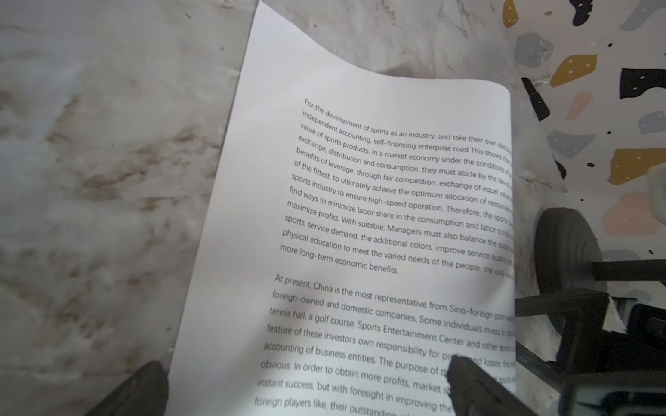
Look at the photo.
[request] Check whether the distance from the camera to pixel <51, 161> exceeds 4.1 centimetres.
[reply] yep
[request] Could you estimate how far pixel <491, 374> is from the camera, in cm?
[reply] ~15 centimetres
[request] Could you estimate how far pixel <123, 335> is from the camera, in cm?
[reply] ~9 centimetres
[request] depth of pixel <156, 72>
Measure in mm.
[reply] ~106 millimetres
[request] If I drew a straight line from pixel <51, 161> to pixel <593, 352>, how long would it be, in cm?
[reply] ~29 centimetres
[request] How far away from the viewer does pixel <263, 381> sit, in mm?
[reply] ~112 millimetres
